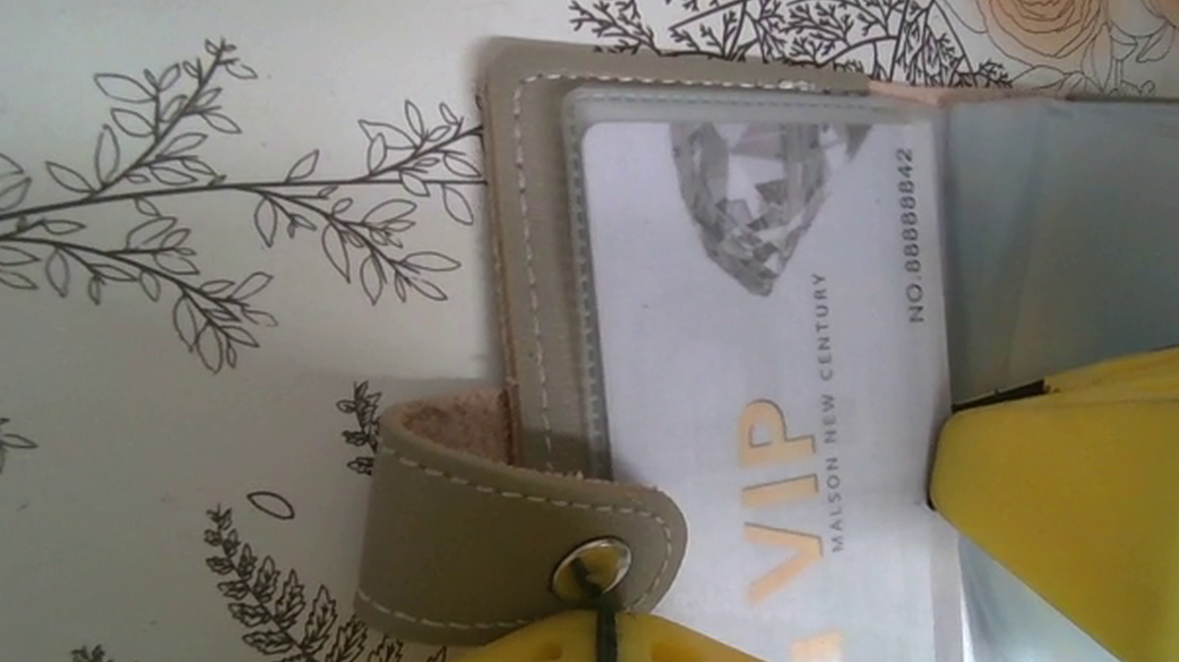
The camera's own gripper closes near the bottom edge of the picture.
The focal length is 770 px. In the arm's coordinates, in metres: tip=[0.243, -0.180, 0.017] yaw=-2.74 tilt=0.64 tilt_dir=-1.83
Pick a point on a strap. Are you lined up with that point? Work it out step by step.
Strap: pixel (478, 539)
Spot straight below the gripper: (587, 640)
Offset right in the picture: about -0.018 m
Offset up in the picture: about 0.016 m
Picture right, in the arm's axes = (cos(yaw), sin(yaw)) = (cos(-2.74), sin(-2.74)) = (-0.920, -0.391)
Picture up, in the arm's axes = (-sin(yaw), cos(yaw)) = (0.391, -0.920)
Move = offset right * picture right + offset up * picture up = -0.018 * (-0.920, -0.391) + 0.016 * (0.391, -0.920) = (0.023, -0.008) m
Goal = tip + move = (0.243, -0.180) + (0.023, -0.008) = (0.266, -0.188) m
Distance to move = sqrt(0.023^2 + (-0.008)^2) = 0.024 m
Lined up (within 0.02 m)? 0.024 >= 0.02, so no
